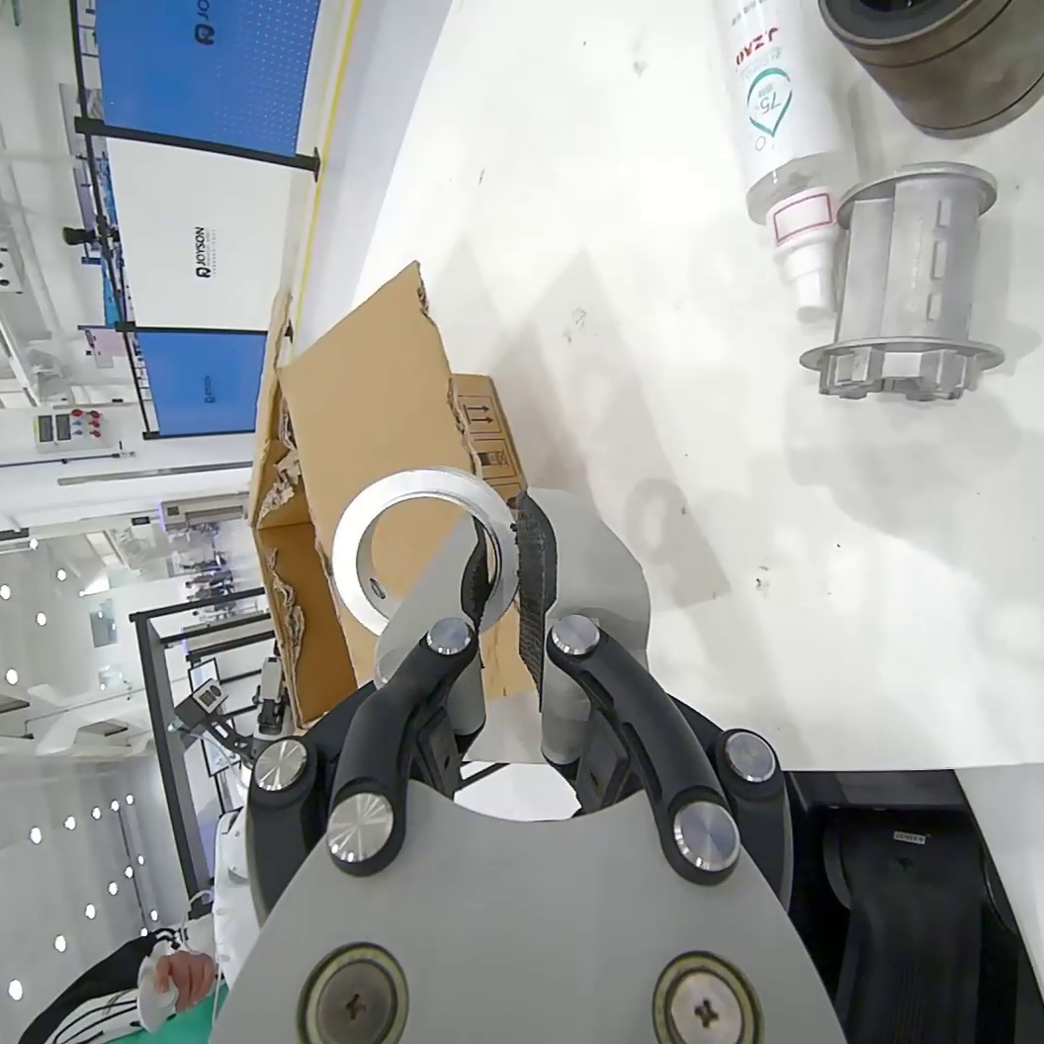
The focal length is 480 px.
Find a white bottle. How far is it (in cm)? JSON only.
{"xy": [795, 150], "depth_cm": 15.6}
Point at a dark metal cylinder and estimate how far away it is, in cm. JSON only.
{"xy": [961, 66], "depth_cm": 11.0}
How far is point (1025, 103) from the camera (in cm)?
12.7
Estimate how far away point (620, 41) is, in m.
0.25
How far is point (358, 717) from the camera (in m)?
0.07
